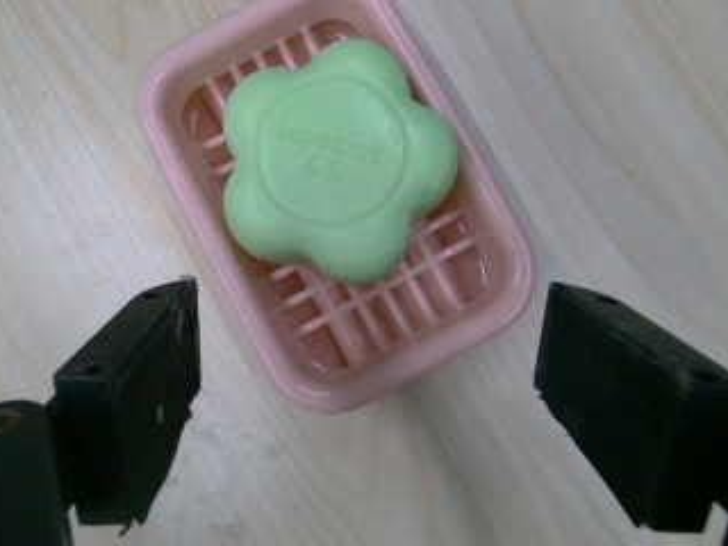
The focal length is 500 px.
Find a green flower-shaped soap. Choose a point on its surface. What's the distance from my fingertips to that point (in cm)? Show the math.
Where the fingertips would meet: at (359, 301), depth: about 11.2 cm
Green flower-shaped soap: at (340, 160), depth: about 12.3 cm
Forward = object depth - fingertip depth = 12.3 - 11.2 = 1.1 cm
Right of the fingertips: about -0.4 cm
Down from the fingertips: about -3.5 cm
Straight-line distance = sqrt(forward^2 + right^2 + down^2) = sqrt(1.1^2 + (-0.4)^2 + (-3.5)^2) = 3.7 cm
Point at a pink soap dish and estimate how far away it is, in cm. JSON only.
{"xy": [474, 296], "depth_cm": 15.2}
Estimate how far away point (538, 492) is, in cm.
16.8
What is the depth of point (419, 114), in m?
0.125
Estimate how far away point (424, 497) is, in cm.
17.1
